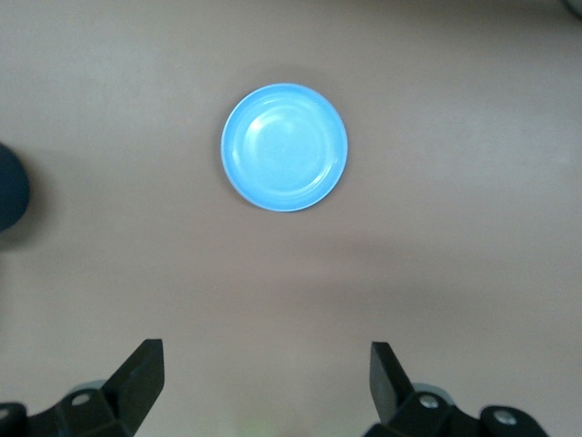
The 3D distance between the spot at (246, 422) and the spot at (556, 336) comes to 63.4 centimetres.
In camera coordinates, the spot at (555, 327) has a depth of 68.7 centimetres.
Seen from the camera, the spot at (41, 314) lies at a depth of 60.5 centimetres.
Measured from the camera, the spot at (489, 289) is 66.0 centimetres away.
